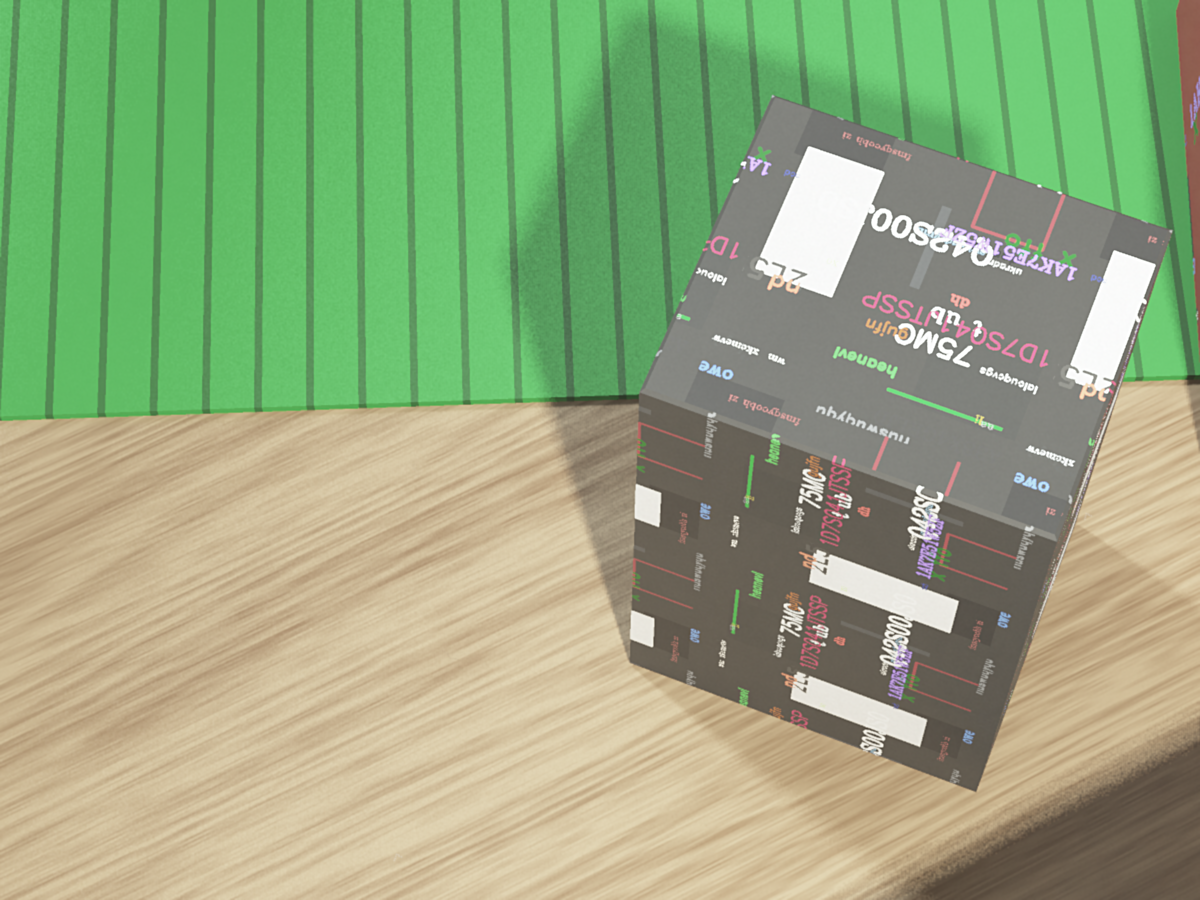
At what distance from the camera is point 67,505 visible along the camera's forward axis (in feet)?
2.280

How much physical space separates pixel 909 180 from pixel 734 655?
0.119 metres

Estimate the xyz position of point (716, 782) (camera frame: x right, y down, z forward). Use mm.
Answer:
(25, 71, 667)

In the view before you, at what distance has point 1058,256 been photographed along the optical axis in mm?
578

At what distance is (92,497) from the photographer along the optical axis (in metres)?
0.696

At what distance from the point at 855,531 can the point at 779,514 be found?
1.5cm

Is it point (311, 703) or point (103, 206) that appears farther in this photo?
point (103, 206)

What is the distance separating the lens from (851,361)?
56.7 cm

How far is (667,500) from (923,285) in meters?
0.066

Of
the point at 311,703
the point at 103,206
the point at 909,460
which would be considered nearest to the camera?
the point at 909,460

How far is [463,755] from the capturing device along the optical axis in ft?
2.196

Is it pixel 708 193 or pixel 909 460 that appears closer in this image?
pixel 909 460

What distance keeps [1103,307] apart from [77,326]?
25.3 cm

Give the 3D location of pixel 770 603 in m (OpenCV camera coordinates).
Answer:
(0.034, 0.030, 0.623)

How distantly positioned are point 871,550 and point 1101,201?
0.176 metres

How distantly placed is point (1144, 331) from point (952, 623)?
0.466ft

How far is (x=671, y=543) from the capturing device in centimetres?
61.6

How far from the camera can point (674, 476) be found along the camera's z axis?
590 mm

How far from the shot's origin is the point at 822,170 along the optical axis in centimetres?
58.6

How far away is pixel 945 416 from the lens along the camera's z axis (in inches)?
22.15

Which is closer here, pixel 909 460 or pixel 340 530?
pixel 909 460

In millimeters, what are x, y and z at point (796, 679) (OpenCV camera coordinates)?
(41, 48, 650)

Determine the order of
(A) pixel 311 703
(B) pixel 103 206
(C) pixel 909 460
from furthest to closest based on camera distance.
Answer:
(B) pixel 103 206 > (A) pixel 311 703 > (C) pixel 909 460
